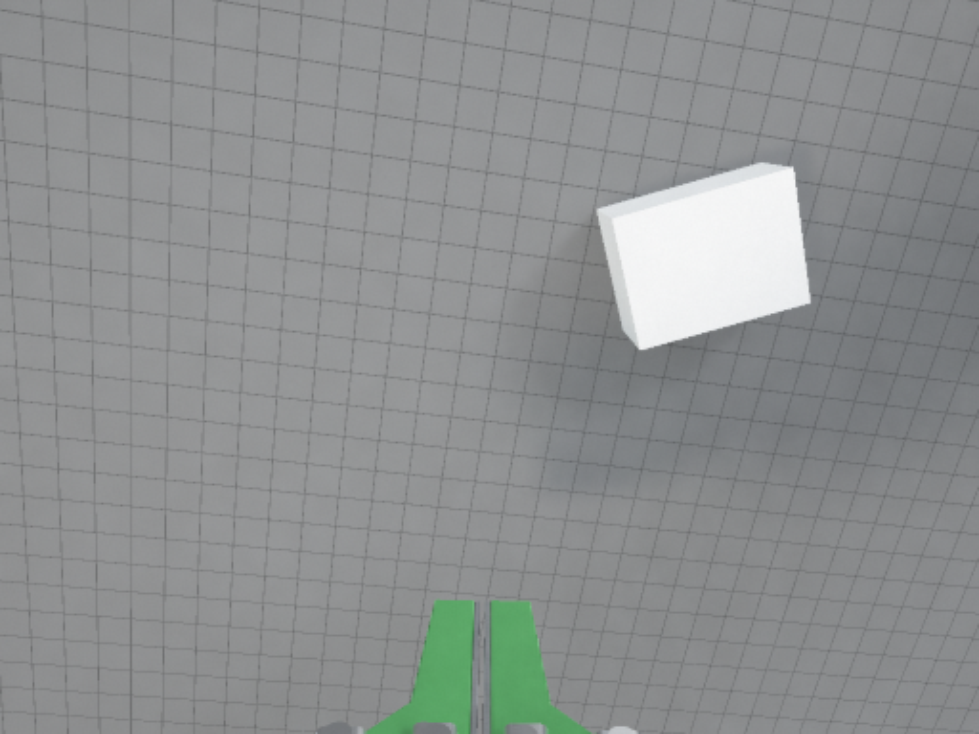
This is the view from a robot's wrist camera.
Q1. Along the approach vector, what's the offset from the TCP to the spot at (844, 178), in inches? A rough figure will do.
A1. roughly 2 inches

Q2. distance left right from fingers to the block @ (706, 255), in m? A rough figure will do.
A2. 0.05 meters to the right

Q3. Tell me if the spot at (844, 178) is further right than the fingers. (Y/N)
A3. Y

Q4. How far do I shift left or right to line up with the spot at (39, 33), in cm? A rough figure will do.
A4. 9 centimeters to the left

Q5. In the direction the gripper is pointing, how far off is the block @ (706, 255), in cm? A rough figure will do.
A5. roughly 3 centimeters

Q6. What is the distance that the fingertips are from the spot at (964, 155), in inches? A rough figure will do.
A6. roughly 6 inches

